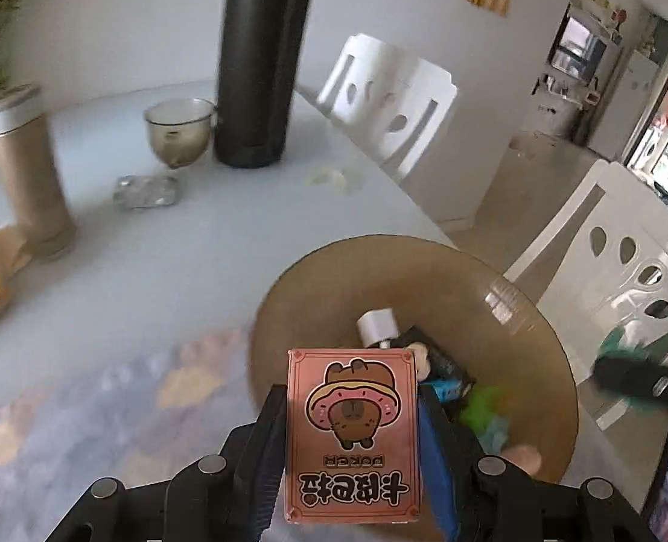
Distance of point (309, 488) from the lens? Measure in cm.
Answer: Around 9.5 centimetres
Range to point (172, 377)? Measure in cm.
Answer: Around 27.9 centimetres
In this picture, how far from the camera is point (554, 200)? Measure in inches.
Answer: Around 99.0 inches
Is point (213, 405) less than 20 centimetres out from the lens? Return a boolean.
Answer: False
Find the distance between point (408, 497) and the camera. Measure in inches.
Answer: Around 3.6 inches
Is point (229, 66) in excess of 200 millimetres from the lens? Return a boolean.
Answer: True
